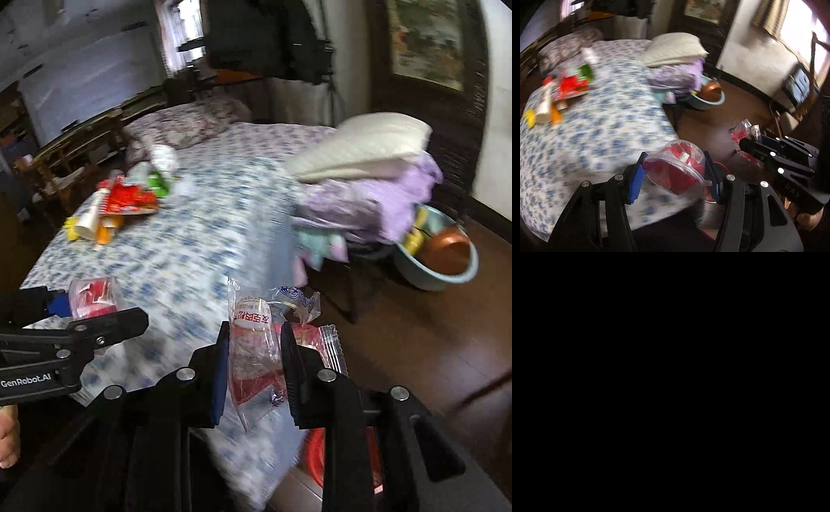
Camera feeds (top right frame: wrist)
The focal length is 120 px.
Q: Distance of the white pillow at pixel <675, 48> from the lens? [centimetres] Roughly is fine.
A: It's 49 cm away.
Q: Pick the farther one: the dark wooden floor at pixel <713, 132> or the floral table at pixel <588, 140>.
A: I think the dark wooden floor.
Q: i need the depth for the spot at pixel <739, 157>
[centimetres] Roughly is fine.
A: I'd estimate 80 cm.
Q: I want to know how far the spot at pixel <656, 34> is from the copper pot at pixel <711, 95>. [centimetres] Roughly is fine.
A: ~101 cm
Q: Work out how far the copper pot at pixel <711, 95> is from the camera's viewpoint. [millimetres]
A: 895 mm.
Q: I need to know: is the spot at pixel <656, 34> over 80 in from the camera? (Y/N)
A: N.
